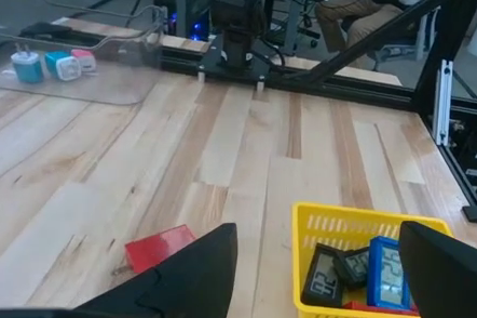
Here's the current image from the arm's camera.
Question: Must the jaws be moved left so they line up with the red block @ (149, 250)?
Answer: Yes

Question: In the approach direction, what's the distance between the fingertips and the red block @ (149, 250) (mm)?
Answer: Estimated 162 millimetres.

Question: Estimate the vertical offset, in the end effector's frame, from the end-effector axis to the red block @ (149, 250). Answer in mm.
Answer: It's 105 millimetres down in the gripper's frame.

